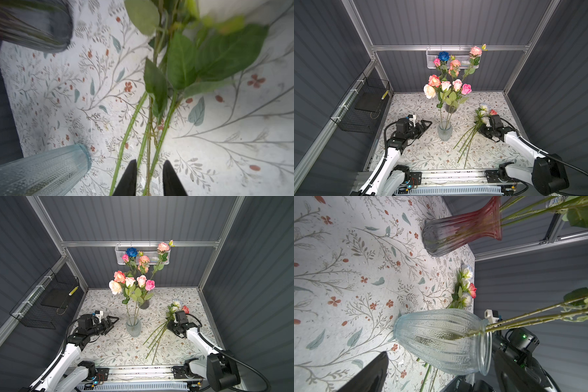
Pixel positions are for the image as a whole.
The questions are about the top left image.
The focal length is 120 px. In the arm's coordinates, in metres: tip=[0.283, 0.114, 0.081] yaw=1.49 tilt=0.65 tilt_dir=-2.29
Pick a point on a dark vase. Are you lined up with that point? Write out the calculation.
Dark vase: pixel (28, 23)
Spot straight below the gripper: (177, 135)
Error right in the picture: about -0.220 m
Error up in the picture: about 0.154 m
Picture right, in the arm's axes = (cos(yaw), sin(yaw)) = (cos(1.49), sin(1.49)) = (0.081, 0.997)
Picture up, in the arm's axes = (-sin(yaw), cos(yaw)) = (-0.997, 0.081)
Move = error right * picture right + error up * picture up = -0.220 * (0.081, 0.997) + 0.154 * (-0.997, 0.081) = (-0.171, -0.207) m
Target = tip + move = (0.283, 0.114) + (-0.171, -0.207) = (0.112, -0.093) m
Distance to move = sqrt((-0.171)^2 + (-0.207)^2) = 0.268 m
Lined up (within 0.02 m)? 0.268 >= 0.02, so no
